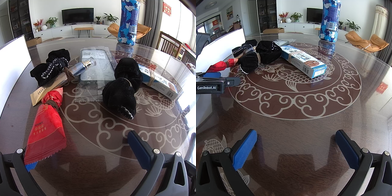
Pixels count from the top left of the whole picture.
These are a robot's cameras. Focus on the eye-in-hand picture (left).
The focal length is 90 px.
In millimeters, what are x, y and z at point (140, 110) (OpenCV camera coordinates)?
(73, 20, 144)

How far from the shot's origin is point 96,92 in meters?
0.16

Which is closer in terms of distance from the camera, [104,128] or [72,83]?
[104,128]

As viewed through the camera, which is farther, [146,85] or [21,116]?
[146,85]

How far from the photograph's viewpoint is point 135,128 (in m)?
0.12

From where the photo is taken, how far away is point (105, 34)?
2183 mm

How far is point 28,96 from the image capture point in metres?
0.14

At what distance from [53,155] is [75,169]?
0.03 m

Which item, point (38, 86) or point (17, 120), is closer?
point (17, 120)

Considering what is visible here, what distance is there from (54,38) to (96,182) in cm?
293.8

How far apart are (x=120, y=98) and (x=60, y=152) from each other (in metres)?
0.10

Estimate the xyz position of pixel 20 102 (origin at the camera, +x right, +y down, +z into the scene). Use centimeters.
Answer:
(-14.7, 0.5, 13.3)

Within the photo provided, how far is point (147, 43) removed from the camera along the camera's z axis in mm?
1954

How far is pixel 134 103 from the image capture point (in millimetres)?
105

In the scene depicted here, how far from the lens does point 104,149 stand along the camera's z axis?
10.1 centimetres

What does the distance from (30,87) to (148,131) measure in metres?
0.24

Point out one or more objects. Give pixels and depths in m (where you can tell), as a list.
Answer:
- red candy packet (46, 129): 0.064 m
- silver-blue pump bottle (72, 71): 0.153 m
- blue-white medicine box (161, 83): 0.163 m
- glass-topped table (105, 150)

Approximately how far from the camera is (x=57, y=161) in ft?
0.28
